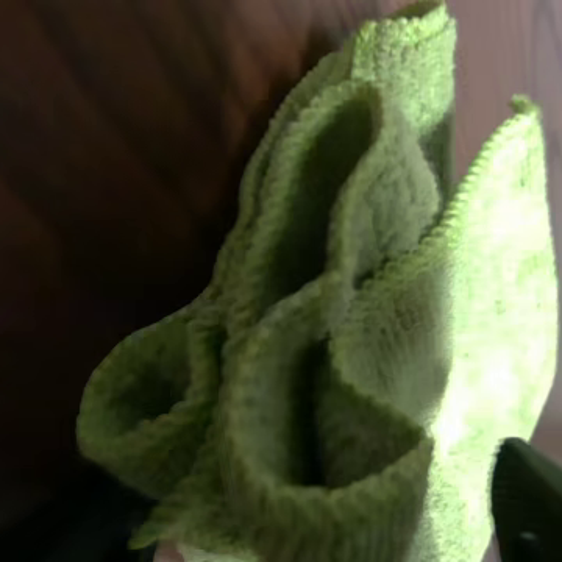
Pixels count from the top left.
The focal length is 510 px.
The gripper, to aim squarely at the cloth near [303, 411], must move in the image up.
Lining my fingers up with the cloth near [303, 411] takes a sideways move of 2 mm left.
